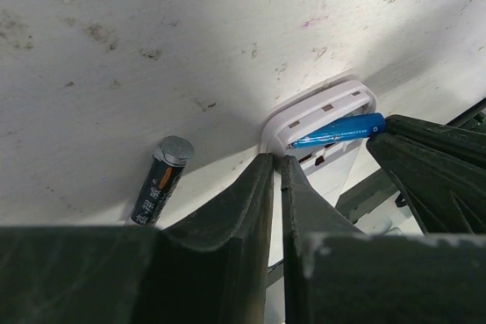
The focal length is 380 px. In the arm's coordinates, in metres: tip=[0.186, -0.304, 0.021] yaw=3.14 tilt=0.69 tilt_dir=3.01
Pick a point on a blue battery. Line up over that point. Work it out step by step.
Blue battery: at (348, 128)
Where the gripper would land: (261, 141)
Offset right in the picture ≈ 0.034 m
Offset up in the picture ≈ -0.002 m
Picture right, in the arm's axes = (cos(yaw), sin(yaw)) = (cos(3.14), sin(3.14)) = (-1.000, 0.002)
Picture up, in the arm's axes = (-sin(yaw), cos(yaw)) = (-0.002, -1.000)
Move = offset right × picture right + offset up × picture up = 0.034 × (-1.000, 0.002) + (-0.002) × (-0.002, -1.000) = (-0.034, 0.002) m
New position = tip + move = (0.186, -0.304) + (-0.034, 0.002) = (0.152, -0.302) m
Length of the move = √((-0.034)² + 0.002²) = 0.034 m
Lined up before moving (within 0.02 m)? 0.034 ≥ 0.02, so no
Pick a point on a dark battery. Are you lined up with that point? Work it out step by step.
Dark battery: at (173, 153)
Where the gripper would land: (261, 141)
Offset right in the picture ≈ -0.032 m
Offset up in the picture ≈ 0.034 m (measured in the arm's xy plane; from this camera angle, the point appears below the landing spot)
Picture right, in the arm's axes = (cos(yaw), sin(yaw)) = (cos(3.14), sin(3.14)) = (-1.000, 0.002)
Picture up, in the arm's axes = (-sin(yaw), cos(yaw)) = (-0.002, -1.000)
Move = offset right × picture right + offset up × picture up = -0.032 × (-1.000, 0.002) + 0.034 × (-0.002, -1.000) = (0.032, -0.034) m
New position = tip + move = (0.186, -0.304) + (0.032, -0.034) = (0.218, -0.338) m
Length of the move = √(0.032² + (-0.034)²) = 0.047 m
Lined up (within 0.02 m)? 0.047 ≥ 0.02, so no
